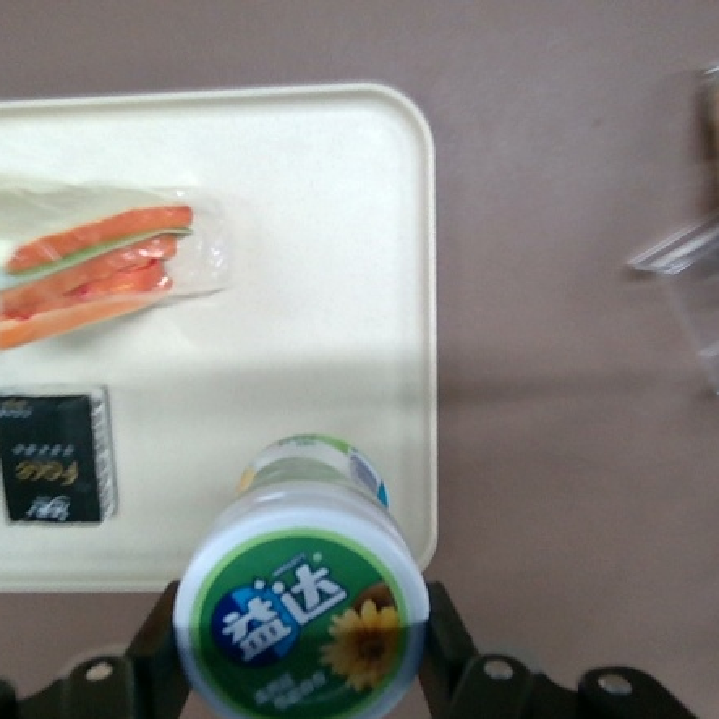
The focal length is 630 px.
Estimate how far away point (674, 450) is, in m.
0.344
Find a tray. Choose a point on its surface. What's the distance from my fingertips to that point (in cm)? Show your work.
Where the fingertips would meet: pixel (312, 604), depth ≈ 15.5 cm
Tray: pixel (318, 340), depth ≈ 33.9 cm
Forward = object depth − fingertip depth = 33.9 − 15.5 = 18.4 cm
Right of the fingertips ≈ -0.9 cm
Down from the fingertips ≈ -8.0 cm
Distance = √(forward² + right² + down²) = √(18.4² + (-0.9)² + (-8.0)²) = 20.1 cm
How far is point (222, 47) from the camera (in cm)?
31.1
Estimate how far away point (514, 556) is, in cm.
36.2
